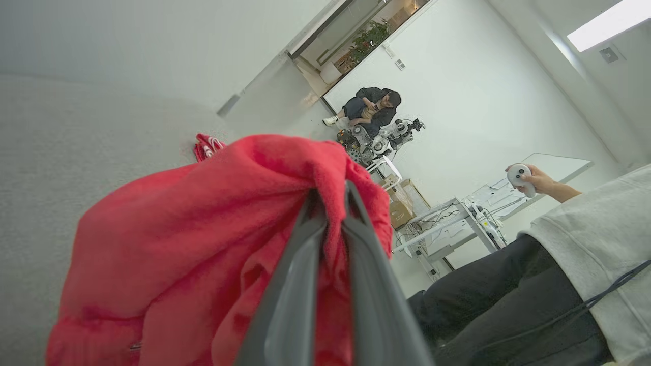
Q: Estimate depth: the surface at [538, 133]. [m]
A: About 3.054 meters
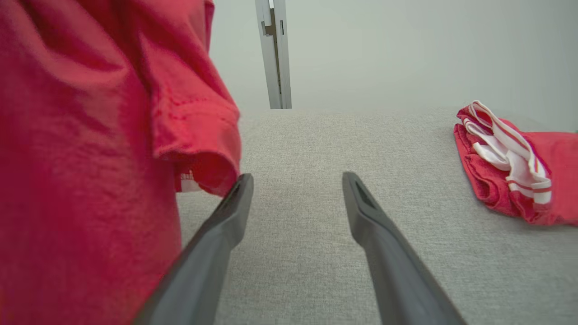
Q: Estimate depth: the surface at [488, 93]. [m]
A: About 0.653 meters
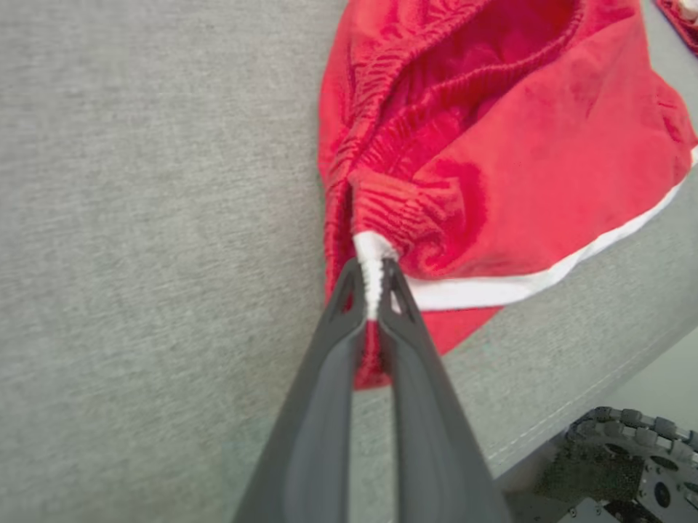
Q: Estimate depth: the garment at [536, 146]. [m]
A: About 0.156 meters
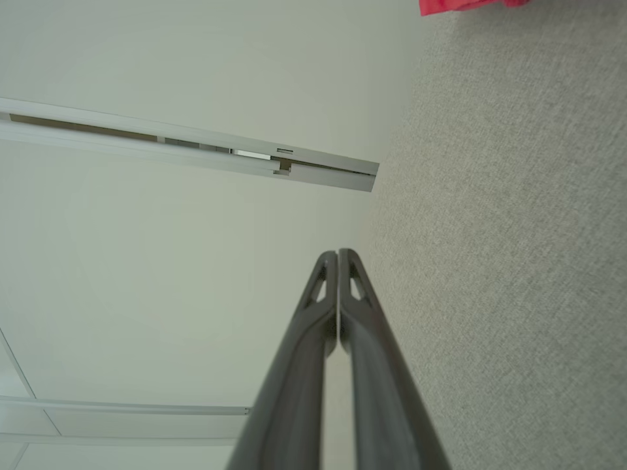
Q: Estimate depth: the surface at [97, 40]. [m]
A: About 0.594 meters
